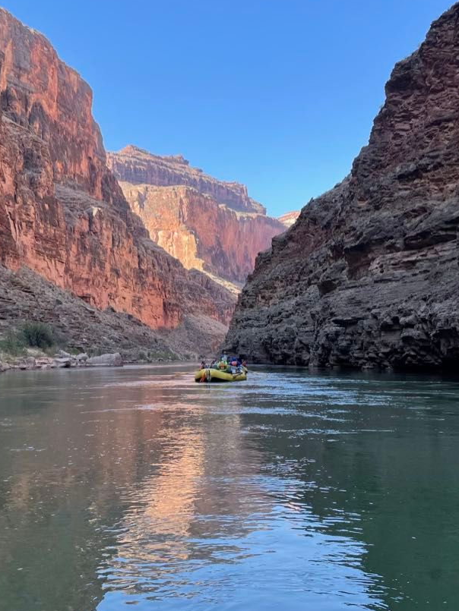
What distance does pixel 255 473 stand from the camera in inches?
297

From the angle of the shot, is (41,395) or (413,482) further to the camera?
(41,395)

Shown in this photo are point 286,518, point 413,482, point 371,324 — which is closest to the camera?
point 286,518

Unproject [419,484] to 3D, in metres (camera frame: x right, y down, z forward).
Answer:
(1.93, 1.82, 6.83)

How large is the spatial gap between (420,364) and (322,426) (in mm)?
19183

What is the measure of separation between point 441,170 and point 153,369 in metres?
26.7

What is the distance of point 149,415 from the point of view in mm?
14233

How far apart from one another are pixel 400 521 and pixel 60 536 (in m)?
2.69

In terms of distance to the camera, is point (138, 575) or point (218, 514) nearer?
point (138, 575)

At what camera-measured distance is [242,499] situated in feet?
20.3

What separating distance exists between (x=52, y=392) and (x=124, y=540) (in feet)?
57.7

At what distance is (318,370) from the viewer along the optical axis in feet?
135

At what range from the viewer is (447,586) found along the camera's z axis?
3953 mm

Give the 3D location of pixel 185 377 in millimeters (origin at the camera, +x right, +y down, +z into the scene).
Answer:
(-2441, 3984, 36487)

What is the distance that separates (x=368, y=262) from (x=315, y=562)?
3276cm

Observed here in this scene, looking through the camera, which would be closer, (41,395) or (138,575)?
(138,575)

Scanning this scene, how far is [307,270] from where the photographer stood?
58473 mm

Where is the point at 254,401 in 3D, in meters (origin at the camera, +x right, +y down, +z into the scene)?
(0.67, 2.58, 17.79)

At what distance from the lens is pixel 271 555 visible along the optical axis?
450cm

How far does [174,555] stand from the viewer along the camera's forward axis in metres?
4.47

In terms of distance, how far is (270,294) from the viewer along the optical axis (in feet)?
214

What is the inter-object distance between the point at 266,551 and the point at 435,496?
2.35m

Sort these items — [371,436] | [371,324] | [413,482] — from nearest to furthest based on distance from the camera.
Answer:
1. [413,482]
2. [371,436]
3. [371,324]
